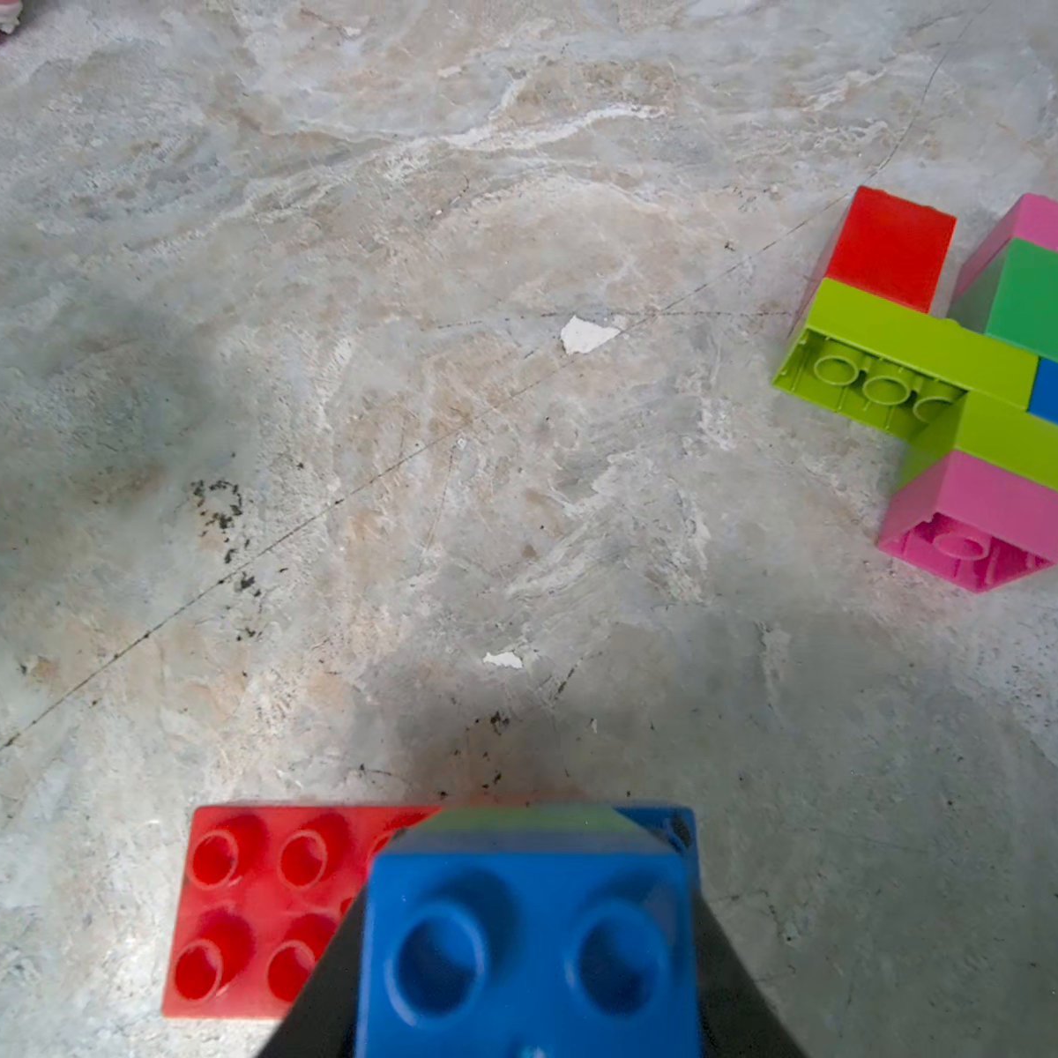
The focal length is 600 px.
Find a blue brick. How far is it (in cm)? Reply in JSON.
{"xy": [577, 982], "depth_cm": 5.7}
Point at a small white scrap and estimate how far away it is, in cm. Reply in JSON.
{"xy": [583, 336], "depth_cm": 22.2}
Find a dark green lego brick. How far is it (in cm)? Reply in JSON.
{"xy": [1041, 299], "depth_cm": 18.9}
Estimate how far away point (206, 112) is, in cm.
26.1
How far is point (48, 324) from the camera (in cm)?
22.3
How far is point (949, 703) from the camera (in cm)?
17.8
